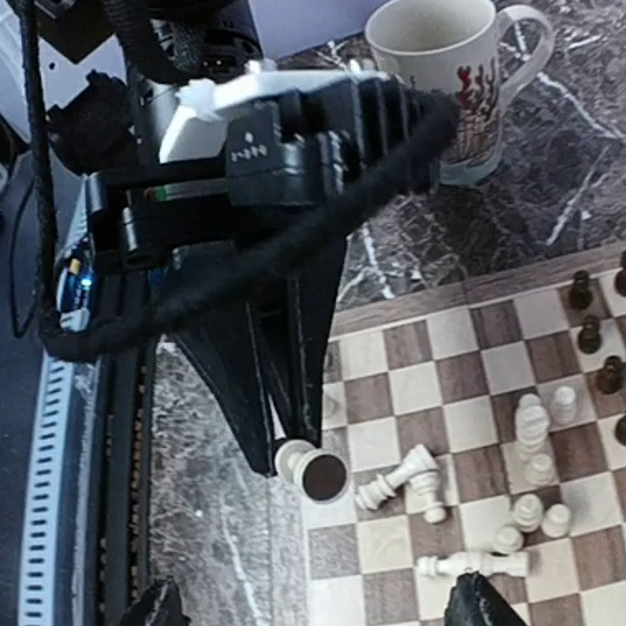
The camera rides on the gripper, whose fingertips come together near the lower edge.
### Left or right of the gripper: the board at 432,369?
Aligning the TCP with the board at 432,369 requires a shift to the right.

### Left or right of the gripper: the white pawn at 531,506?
Aligning the TCP with the white pawn at 531,506 requires a shift to the right.

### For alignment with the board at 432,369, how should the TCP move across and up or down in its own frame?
Aligning the claw with the board at 432,369 in the end effector's frame takes 71 millimeters right and 89 millimeters down.

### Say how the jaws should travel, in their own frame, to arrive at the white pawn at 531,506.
In the tool frame, the offset from the fingertips to the white pawn at 531,506 is 107 millimeters right, 110 millimeters down and 132 millimeters forward.

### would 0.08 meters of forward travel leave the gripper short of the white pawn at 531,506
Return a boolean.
true

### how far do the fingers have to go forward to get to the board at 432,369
Only counting the approach direction, the board at 432,369 is forward of the fingertip plane by 234 millimeters.

